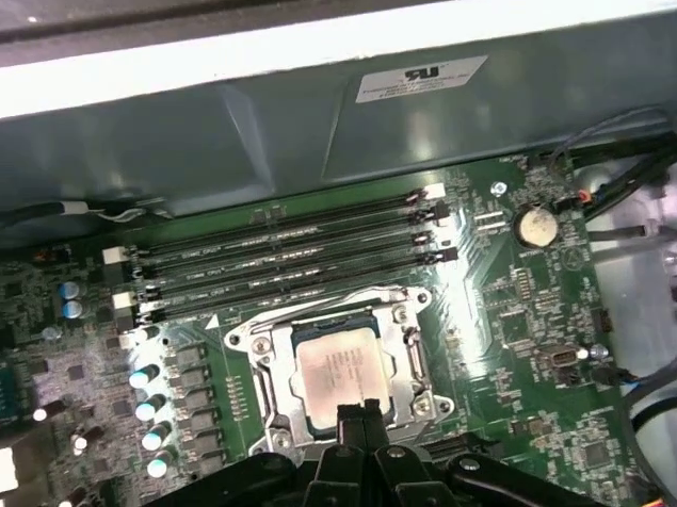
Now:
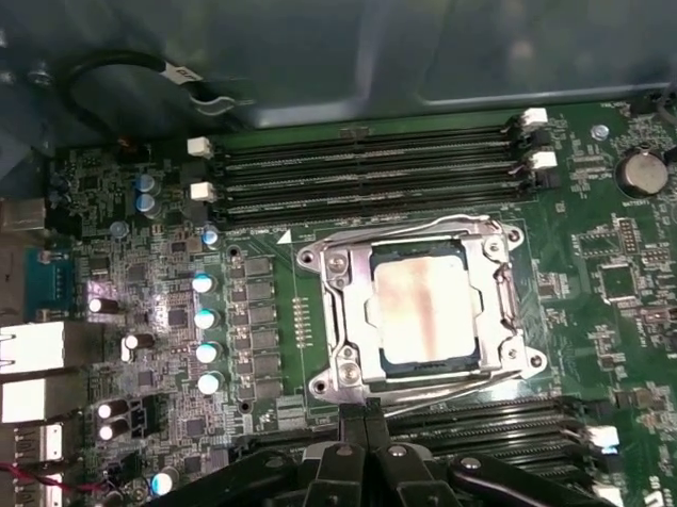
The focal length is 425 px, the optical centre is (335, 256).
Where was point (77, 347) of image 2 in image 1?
[30, 456]
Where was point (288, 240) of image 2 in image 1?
[215, 324]
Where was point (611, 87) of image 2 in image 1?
[506, 148]
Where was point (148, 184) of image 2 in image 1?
[73, 291]
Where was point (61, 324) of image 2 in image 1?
[9, 450]
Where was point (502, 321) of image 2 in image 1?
[413, 379]
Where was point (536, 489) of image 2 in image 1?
on the gripper
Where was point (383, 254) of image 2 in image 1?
[303, 329]
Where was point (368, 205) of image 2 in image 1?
[287, 283]
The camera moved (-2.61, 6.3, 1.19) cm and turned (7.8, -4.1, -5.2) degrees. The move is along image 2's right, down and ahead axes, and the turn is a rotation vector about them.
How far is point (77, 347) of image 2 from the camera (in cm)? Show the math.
In image 1: (30, 456)
Lens distortion: small
Without the rotation = (30, 456) rotated by (-7.8, 4.1, 5.2) degrees = (35, 491)
Parallax in y = 491 − 347 = 144 px
Pixels from centre = 491 − 256 = 235 px
Depth = (focal length × move down − pixels from centre × move ahead) / parallax = (425 × 6.3 − 235 × 1.19) / 144 = (2677.5 − 279.65) / 144 = 2397.85 / 144 = 16.7 cm
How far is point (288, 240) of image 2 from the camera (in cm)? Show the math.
In image 1: (215, 324)
Lens distortion: small
Without the rotation = (215, 324) rotated by (-7.8, 4.1, 5.2) degrees = (236, 373)
Parallax in y = 373 − 240 = 133 px
Pixels from centre = 373 − 256 = 117 px
Depth = (focal length × move down − pixels from centre × move ahead) / parallax = (425 × 6.3 − 117 × 1.19) / 133 = (2677.5 − 139.23) / 133 = 2538.27 / 133 = 19.1 cm
